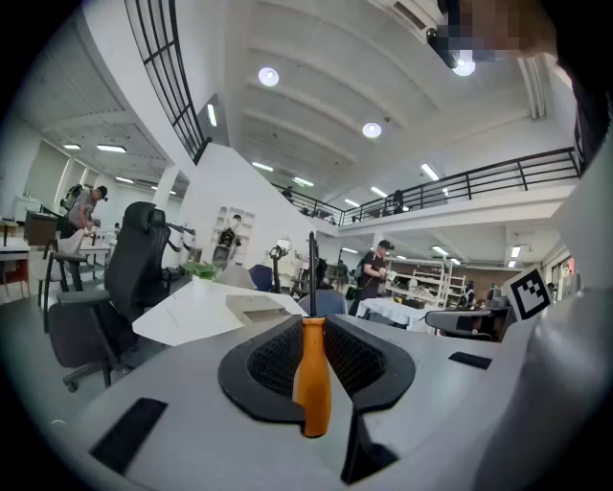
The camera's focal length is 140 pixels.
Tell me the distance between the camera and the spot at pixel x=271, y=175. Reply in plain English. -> Depth: 6.63 meters.
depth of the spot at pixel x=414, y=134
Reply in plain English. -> 3.51 meters, roughly.
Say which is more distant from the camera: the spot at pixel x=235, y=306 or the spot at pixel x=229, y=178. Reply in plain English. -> I'd go with the spot at pixel x=229, y=178.
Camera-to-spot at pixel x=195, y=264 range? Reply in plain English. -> 0.60 meters or so.
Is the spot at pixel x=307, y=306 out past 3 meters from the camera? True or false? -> False.
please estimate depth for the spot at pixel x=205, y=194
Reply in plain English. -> Close to 3.07 meters.
